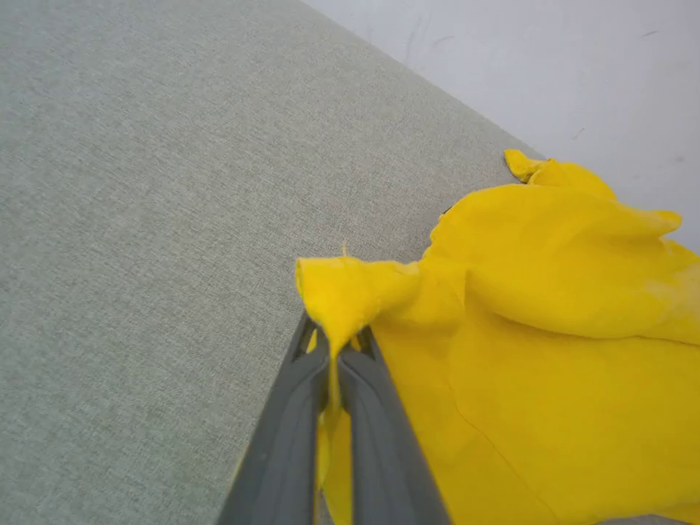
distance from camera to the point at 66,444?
5.0 inches
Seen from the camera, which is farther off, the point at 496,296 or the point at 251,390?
the point at 496,296
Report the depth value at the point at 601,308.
8.5 inches
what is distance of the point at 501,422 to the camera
6.8 inches
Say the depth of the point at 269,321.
6.6 inches
